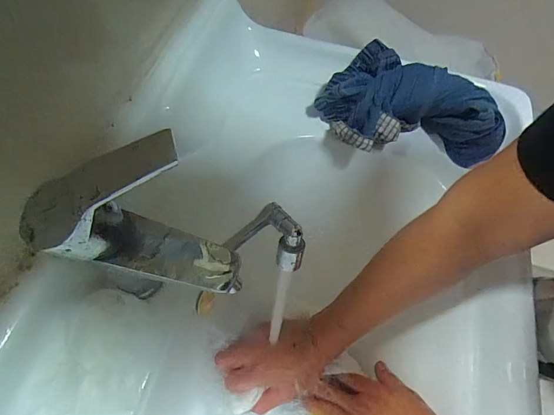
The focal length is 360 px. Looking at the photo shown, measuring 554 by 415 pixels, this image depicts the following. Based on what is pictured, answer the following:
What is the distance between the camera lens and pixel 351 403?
0.41 m

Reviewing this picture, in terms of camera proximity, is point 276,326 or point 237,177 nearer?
point 276,326

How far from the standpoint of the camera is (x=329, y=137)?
514 mm

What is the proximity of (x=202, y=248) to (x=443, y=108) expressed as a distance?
377 millimetres

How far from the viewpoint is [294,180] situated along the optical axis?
539 mm

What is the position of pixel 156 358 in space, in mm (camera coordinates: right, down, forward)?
(-124, 156, 370)

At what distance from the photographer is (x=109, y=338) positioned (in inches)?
13.77

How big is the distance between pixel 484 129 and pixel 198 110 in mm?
377

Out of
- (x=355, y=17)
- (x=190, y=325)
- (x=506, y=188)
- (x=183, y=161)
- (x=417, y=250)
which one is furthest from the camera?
(x=355, y=17)

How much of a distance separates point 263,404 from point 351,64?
1.552 feet

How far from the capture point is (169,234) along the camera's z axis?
277 mm

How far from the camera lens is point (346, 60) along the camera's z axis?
21.57 inches

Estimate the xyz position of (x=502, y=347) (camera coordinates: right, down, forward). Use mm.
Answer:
(232, 145, 370)

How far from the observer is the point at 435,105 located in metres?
0.47

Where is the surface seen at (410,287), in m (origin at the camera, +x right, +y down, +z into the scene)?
(0.132, 0.079, 0.354)

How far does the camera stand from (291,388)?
16.69 inches

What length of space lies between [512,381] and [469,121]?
0.30m

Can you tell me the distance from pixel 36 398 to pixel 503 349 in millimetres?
441

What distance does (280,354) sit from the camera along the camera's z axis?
0.44m

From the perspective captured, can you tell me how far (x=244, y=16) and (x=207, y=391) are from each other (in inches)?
20.25

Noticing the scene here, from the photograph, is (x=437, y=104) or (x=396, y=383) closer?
(x=396, y=383)

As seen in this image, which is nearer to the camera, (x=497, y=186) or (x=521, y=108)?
(x=497, y=186)

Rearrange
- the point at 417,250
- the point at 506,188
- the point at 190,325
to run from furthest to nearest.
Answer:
the point at 190,325 → the point at 417,250 → the point at 506,188
